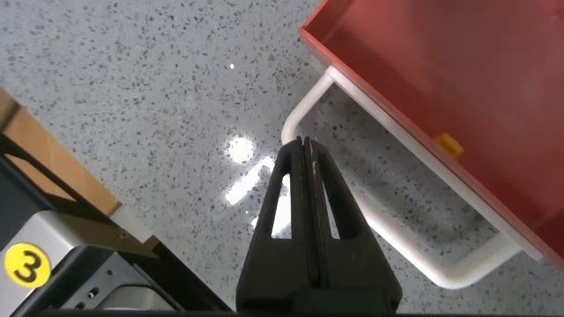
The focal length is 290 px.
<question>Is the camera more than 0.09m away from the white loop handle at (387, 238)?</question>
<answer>yes</answer>
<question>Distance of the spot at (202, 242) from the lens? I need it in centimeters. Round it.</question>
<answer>Around 24cm.</answer>
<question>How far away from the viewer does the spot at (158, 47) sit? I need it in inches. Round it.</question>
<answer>Around 8in.</answer>
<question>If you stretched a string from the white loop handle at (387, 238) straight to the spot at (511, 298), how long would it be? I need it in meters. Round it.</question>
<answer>approx 0.12m</answer>
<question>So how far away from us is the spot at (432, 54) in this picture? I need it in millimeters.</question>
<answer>Depth: 182mm.</answer>
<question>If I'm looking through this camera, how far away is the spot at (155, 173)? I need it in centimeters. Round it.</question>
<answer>Depth: 23cm.</answer>
